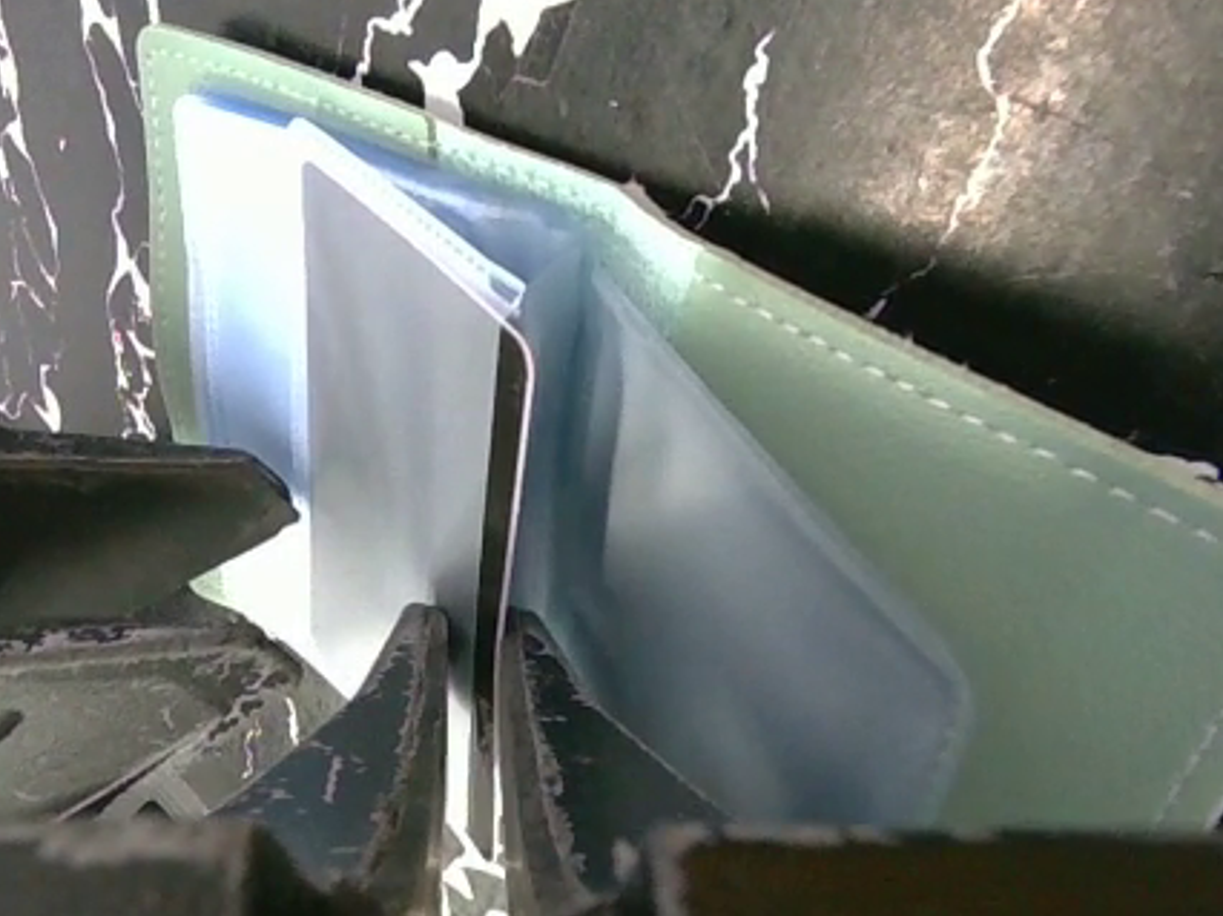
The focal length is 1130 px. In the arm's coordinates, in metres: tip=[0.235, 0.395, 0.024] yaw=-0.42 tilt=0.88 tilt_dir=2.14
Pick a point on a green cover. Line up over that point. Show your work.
Green cover: at (1135, 621)
Where the gripper would land: (480, 638)
Offset right in the picture ≈ 0.073 m
Offset up in the picture ≈ 0.030 m
Picture right, in the arm's axes = (cos(yaw), sin(yaw)) = (cos(-0.42), sin(-0.42)) = (0.913, -0.408)
Picture up, in the arm's axes = (-sin(yaw), cos(yaw)) = (0.408, 0.913)
Move = offset right × picture right + offset up × picture up = 0.073 × (0.913, -0.408) + 0.030 × (0.408, 0.913) = (0.079, -0.002) m
New position = tip + move = (0.235, 0.395) + (0.079, -0.002) = (0.314, 0.393) m
Distance to move = √(0.079² + (-0.002)²) = 0.079 m
Lined up before the move (within 0.02 m)? 0.079 ≥ 0.02, so no
